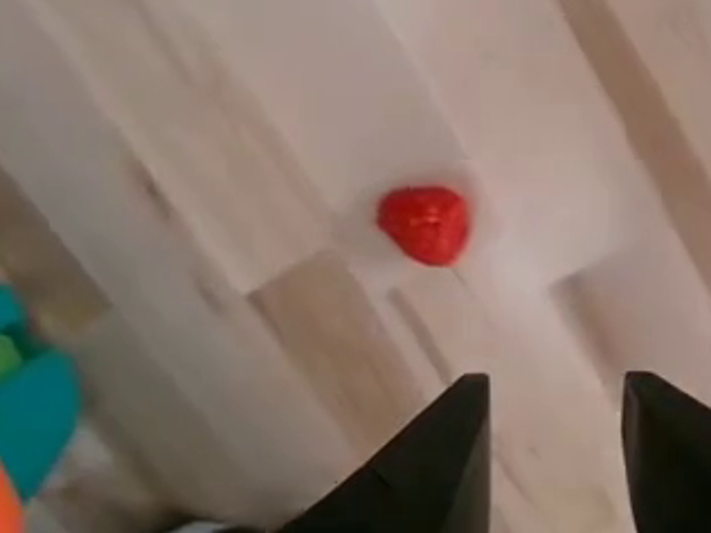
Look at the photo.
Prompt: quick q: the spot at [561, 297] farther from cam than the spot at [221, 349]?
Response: No

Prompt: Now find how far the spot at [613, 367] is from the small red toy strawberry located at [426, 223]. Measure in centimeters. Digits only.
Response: 8.0

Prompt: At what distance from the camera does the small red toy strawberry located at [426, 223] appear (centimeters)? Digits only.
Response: 20.4

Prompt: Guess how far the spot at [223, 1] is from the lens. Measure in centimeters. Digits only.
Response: 21.8

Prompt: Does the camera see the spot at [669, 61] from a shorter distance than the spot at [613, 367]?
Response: Yes

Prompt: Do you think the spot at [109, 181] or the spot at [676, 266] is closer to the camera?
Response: spot at [676, 266]

